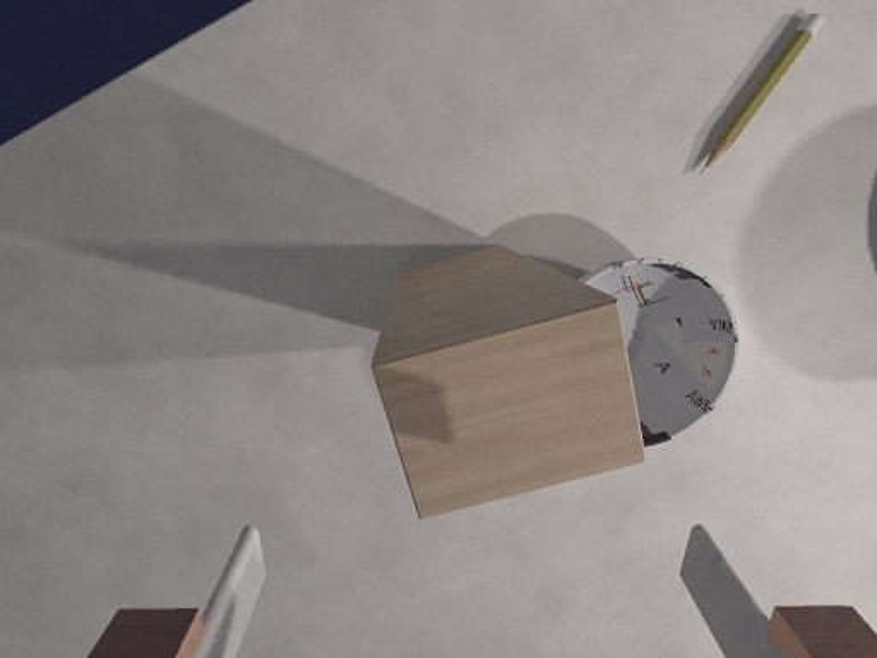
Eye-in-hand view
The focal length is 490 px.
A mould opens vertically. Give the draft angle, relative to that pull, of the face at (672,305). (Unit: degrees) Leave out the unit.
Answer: 43
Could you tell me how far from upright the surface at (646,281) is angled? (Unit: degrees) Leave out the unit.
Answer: 42
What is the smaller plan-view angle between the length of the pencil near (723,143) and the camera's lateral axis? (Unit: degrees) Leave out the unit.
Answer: 57
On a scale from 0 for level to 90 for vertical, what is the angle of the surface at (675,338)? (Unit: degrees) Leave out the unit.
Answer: 45
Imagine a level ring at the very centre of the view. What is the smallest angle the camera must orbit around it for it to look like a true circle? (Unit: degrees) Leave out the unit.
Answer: 14
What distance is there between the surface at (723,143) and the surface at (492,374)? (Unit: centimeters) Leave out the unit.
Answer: 27
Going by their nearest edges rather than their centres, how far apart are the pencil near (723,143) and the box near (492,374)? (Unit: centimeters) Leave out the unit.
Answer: 14
